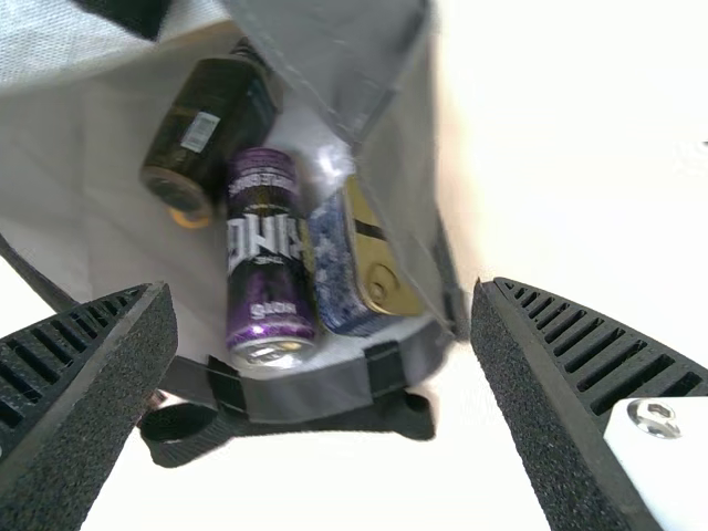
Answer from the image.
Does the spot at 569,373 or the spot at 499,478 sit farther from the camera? It would be the spot at 499,478.
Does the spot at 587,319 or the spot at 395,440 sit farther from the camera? It would be the spot at 395,440.
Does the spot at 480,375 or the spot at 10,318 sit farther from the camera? It would be the spot at 10,318.
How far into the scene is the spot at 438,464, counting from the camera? It's about 0.263 meters away.
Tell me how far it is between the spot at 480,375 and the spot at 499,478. About 0.061 meters.
